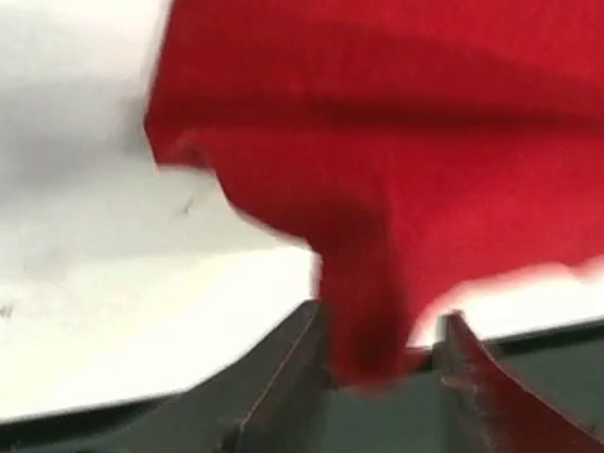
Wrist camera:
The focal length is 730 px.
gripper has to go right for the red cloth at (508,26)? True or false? True
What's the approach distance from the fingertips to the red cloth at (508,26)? Something like 11.3cm.
